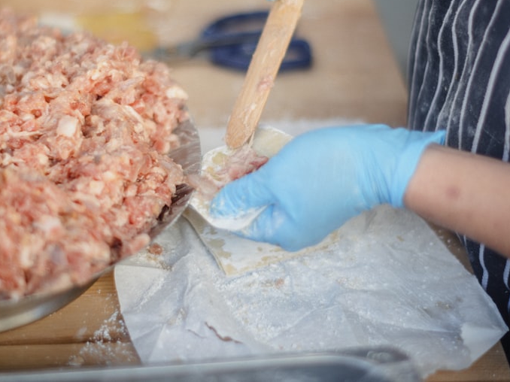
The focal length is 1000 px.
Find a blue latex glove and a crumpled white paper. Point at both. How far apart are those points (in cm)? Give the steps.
Blue latex glove: pixel (326, 181), depth: about 72.8 cm
Crumpled white paper: pixel (310, 298), depth: about 77.2 cm
Gap across the image: about 9.4 cm
Depth gap = 77.2 - 72.8 = 4.4 cm
Straight-line distance = sqrt(gap across the image^2 + depth gap^2) = sqrt(9.4^2 + 4.4^2) = 10.4 cm
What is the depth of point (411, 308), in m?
0.77
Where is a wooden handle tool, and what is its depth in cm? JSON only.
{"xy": [265, 65], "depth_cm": 80.8}
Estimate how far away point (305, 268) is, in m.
0.80
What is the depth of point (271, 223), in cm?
74.7
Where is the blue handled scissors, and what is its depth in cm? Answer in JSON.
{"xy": [237, 43], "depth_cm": 103.1}
